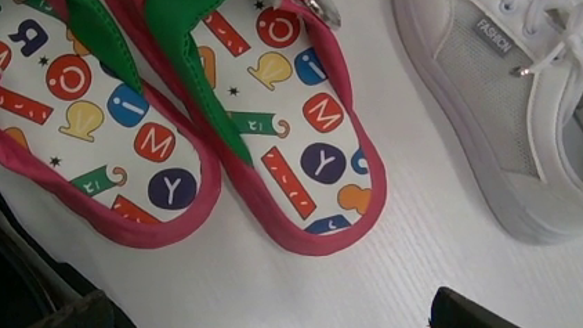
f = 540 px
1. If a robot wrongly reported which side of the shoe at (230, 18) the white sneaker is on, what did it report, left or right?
left
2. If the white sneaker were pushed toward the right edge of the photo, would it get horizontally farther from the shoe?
yes
